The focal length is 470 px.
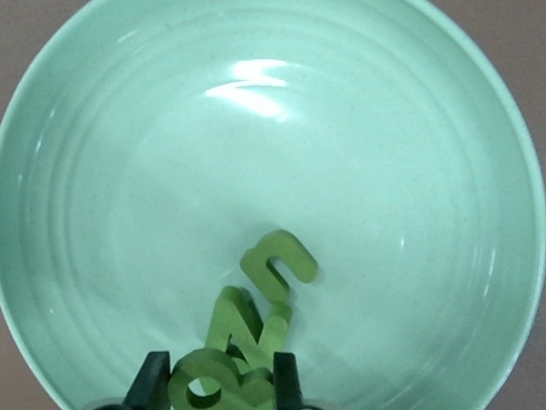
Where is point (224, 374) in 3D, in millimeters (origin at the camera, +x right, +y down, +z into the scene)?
(-16, 55, 149)

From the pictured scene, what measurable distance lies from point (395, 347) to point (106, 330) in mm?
120

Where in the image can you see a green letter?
(203, 391)

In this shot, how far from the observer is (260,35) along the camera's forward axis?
17.1cm

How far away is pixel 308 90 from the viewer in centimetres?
17.4

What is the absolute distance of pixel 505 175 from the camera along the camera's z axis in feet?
0.512

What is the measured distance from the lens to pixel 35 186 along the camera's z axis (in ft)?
0.594

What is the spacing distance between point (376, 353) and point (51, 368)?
131 mm

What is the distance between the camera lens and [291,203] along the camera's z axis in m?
0.182

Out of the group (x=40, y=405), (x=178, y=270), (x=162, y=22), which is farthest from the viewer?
(x=40, y=405)

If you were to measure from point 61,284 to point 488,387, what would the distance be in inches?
6.62

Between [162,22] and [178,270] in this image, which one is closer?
[162,22]

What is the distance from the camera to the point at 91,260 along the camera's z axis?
0.634 feet

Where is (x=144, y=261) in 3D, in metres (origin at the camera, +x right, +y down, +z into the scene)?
(-0.054, 0.024, 0.192)

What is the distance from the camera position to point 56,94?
172mm

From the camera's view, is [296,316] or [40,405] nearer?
[296,316]

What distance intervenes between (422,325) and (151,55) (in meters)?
0.144

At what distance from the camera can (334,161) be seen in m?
0.177
